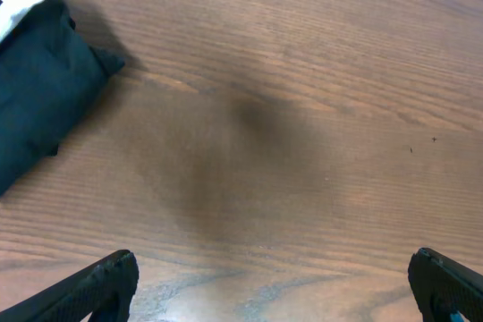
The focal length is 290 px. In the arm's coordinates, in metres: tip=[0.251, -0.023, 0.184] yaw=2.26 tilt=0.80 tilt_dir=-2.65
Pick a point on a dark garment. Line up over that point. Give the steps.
Dark garment: at (49, 72)
Spot straight below the gripper: (232, 259)
Gap right in the picture ≈ -0.147 m
Gap up in the picture ≈ 0.128 m
Picture right, in the arm's axes = (cos(yaw), sin(yaw)) = (cos(2.26), sin(2.26)) = (-0.636, 0.772)
Picture up, in the arm's axes = (-sin(yaw), cos(yaw)) = (-0.772, -0.636)
Move = gap right · picture right + gap up · picture up = -0.147 · (-0.636, 0.772) + 0.128 · (-0.772, -0.636) = (-0.005, -0.195) m
Target = tip + move = (0.251, -0.023) + (-0.005, -0.195) = (0.246, -0.218) m
Distance to move = √((-0.005)² + (-0.195)²) = 0.195 m
Already lined up (within 0.02 m)? 0.195 ≥ 0.02, so no
